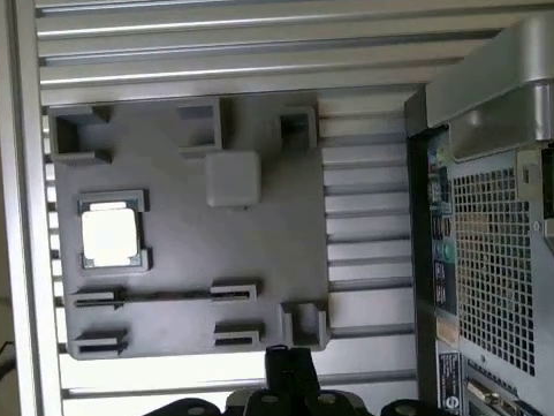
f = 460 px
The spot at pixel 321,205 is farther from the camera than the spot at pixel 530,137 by 5 inches.
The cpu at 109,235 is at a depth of 13 inches.
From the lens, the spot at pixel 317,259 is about 14 inches away.
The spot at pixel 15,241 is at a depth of 14 inches.
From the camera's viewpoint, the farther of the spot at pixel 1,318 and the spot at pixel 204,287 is the spot at pixel 1,318.
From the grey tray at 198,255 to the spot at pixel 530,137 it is 9 inches.
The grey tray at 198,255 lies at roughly 14 inches from the camera.
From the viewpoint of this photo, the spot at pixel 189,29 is 15 inches away.
